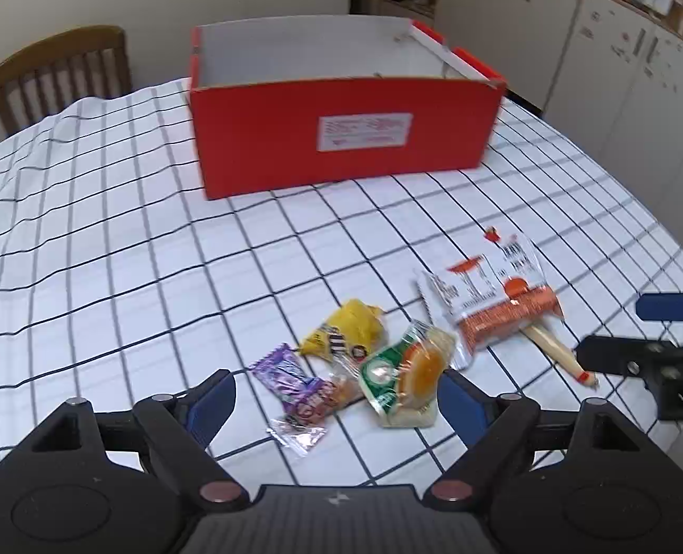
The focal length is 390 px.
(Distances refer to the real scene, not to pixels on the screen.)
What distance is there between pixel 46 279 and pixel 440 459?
12.61 inches

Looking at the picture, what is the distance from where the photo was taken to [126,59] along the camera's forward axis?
788 millimetres

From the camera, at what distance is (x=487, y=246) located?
0.32m

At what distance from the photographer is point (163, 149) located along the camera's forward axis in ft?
1.22

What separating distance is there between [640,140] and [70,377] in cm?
210.6

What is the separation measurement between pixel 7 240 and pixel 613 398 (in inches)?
21.23

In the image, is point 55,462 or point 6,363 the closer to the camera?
point 55,462

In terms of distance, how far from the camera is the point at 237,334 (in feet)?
0.81

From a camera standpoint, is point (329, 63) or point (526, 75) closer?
point (329, 63)

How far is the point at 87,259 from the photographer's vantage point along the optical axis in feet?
0.90

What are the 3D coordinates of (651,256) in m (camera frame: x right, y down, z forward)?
(0.340, -0.024, 0.331)

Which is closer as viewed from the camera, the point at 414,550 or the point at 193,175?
the point at 414,550

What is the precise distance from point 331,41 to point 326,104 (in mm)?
215

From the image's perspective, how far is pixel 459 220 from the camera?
331 millimetres

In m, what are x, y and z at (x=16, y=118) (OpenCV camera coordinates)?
(-0.934, -0.462, 0.771)

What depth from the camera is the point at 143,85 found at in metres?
0.98

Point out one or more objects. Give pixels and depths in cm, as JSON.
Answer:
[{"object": "red box", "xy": [342, 137], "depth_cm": 30.9}, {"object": "purple wrapper", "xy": [297, 394], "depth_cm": 21.1}, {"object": "green-and-orange packet", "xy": [407, 378], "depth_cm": 19.9}, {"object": "yellow bag", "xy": [349, 331], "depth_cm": 21.0}]

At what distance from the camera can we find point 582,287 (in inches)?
11.56
